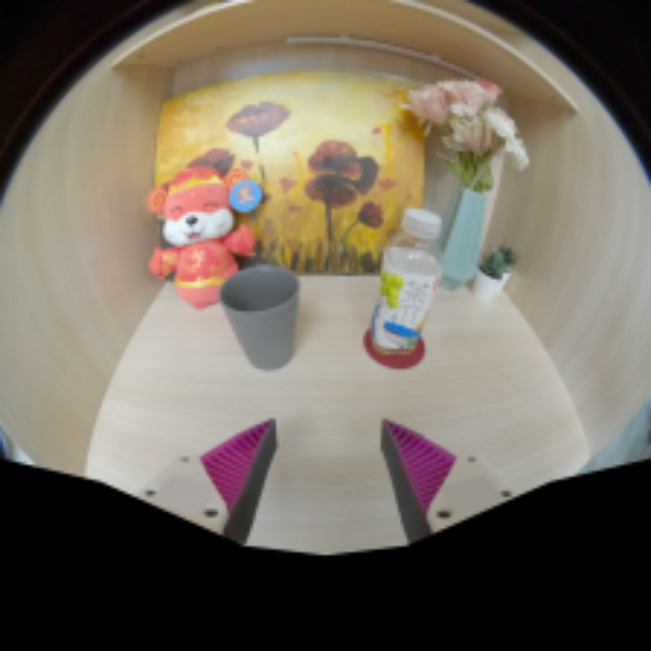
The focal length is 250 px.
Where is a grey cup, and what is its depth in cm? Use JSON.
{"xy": [260, 303], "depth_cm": 31.2}
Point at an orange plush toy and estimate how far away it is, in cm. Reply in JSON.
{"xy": [196, 207], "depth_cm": 29.6}
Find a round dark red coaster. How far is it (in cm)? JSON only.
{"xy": [402, 361], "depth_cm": 32.4}
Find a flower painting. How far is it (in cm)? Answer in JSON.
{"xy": [338, 161], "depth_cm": 35.9}
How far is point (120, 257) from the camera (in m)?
0.293
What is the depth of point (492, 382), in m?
0.299
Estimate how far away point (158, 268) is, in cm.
33.0
